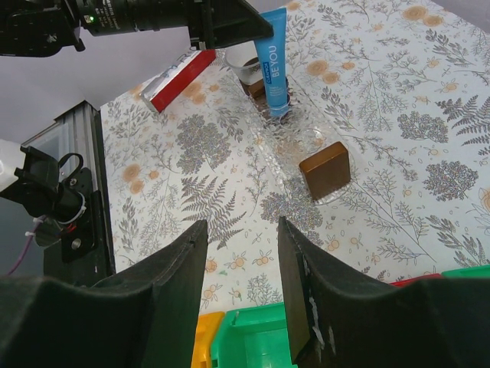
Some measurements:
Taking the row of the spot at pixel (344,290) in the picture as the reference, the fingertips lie above it.
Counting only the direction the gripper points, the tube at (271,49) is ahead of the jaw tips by 290 mm.
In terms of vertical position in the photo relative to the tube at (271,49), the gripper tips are further down.
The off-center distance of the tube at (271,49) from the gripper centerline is 33 mm to the right.
